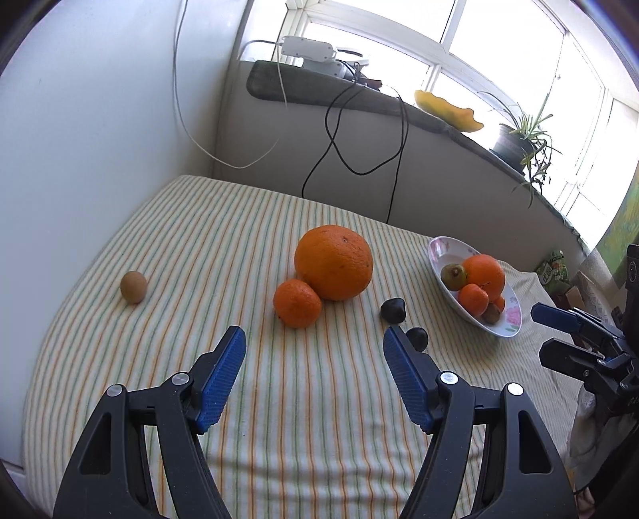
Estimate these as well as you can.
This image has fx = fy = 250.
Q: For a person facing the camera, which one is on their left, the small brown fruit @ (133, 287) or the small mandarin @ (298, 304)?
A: the small mandarin
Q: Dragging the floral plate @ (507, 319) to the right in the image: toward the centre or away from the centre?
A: away from the centre
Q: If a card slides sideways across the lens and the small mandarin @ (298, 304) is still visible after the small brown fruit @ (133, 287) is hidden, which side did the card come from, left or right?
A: left
